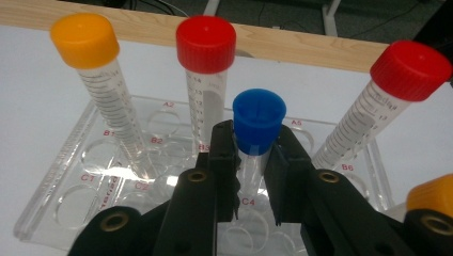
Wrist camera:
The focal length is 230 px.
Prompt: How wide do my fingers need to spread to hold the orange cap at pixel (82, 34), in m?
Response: 0.020

